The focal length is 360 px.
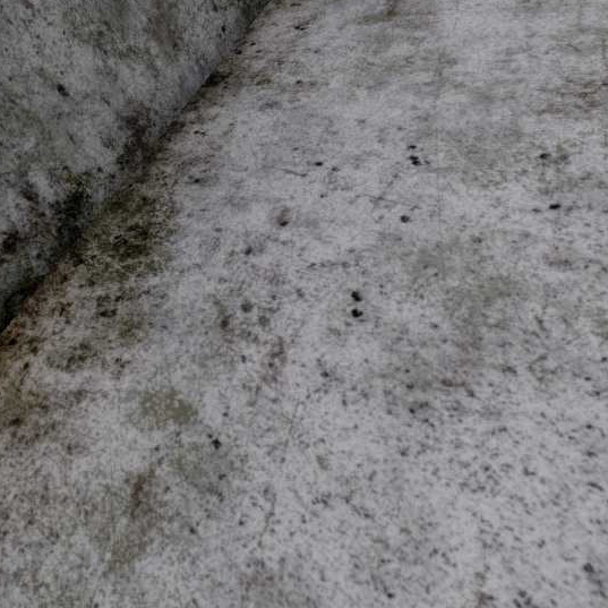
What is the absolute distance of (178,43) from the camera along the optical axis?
3.91ft

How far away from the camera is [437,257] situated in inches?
30.2

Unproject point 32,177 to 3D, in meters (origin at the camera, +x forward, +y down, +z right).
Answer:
(0.90, -0.33, -0.71)

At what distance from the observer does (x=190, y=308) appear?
84 centimetres

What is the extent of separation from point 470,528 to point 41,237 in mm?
1161

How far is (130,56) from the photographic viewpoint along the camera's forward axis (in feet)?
3.44

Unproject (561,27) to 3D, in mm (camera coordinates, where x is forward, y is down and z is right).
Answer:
(1033, -808, 748)

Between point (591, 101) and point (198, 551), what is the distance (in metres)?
1.28

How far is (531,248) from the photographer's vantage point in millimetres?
731

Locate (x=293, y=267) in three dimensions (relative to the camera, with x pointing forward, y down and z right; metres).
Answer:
(0.83, -0.09, -0.02)

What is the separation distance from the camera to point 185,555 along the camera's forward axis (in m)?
0.61

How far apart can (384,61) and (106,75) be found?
33.9 inches

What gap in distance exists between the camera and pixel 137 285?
3.00 feet

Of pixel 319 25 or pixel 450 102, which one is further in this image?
pixel 319 25

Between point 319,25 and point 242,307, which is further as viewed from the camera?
point 319,25

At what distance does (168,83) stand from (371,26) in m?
0.76

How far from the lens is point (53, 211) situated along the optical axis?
973mm

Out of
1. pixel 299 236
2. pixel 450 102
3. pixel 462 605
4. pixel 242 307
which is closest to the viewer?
pixel 462 605

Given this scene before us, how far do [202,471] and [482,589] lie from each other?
1.49 ft

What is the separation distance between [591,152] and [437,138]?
0.33 m

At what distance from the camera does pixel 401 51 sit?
1.15m

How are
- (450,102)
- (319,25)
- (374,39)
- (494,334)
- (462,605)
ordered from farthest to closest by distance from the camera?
1. (319,25)
2. (374,39)
3. (450,102)
4. (494,334)
5. (462,605)

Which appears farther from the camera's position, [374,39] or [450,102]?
[374,39]
